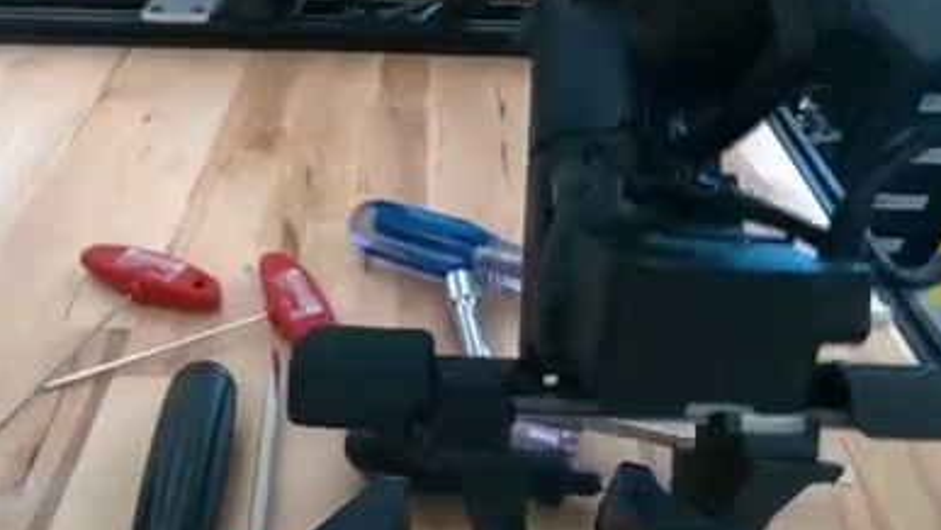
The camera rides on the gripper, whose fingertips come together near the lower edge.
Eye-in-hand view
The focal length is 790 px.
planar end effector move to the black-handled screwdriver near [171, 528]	Left 95 millimetres, then down 79 millimetres
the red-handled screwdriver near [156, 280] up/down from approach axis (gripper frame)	Down 27 millimetres
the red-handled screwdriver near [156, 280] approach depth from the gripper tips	262 millimetres
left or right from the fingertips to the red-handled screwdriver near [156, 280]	Left
